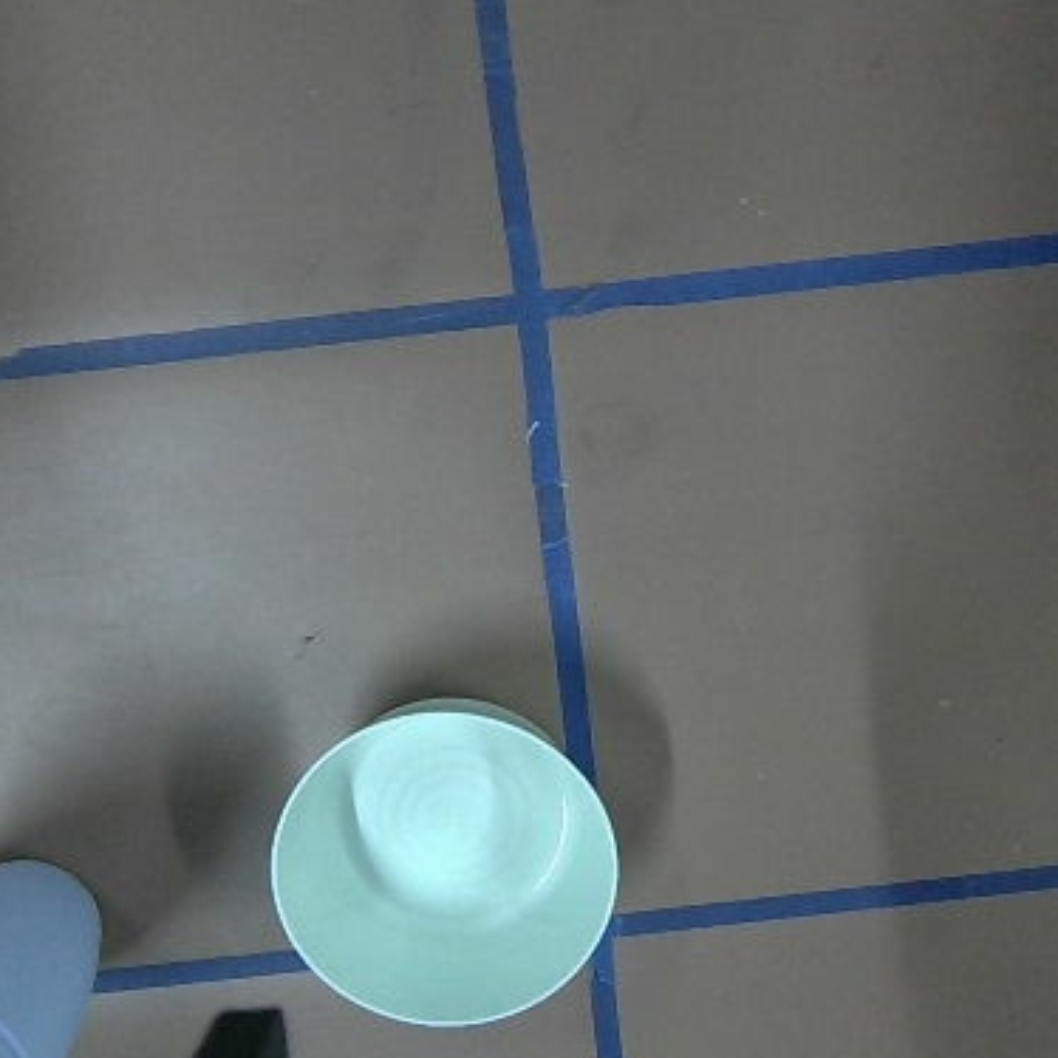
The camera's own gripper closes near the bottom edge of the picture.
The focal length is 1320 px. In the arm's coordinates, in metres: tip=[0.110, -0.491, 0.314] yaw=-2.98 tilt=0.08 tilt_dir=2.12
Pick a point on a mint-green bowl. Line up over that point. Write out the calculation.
Mint-green bowl: at (442, 855)
Going straight down, the gripper lands at: (589, 555)
Error right in the image ≈ -0.058 m
Error up in the image ≈ -0.114 m
Image right, in the arm's axes = (cos(yaw), sin(yaw)) = (cos(-2.98), sin(-2.98)) = (-0.987, -0.161)
Image up, in the arm's axes = (-sin(yaw), cos(yaw)) = (0.161, -0.987)
Move = error right · image right + error up · image up = -0.058 · (-0.987, -0.161) + (-0.114) · (0.161, -0.987) = (0.039, 0.122) m
Goal = tip + move = (0.110, -0.491) + (0.039, 0.122) = (0.149, -0.369) m
Distance to move = √(0.039² + 0.122²) = 0.128 m
Lined up before moving (within 0.02 m)? 0.128 ≥ 0.02, so no
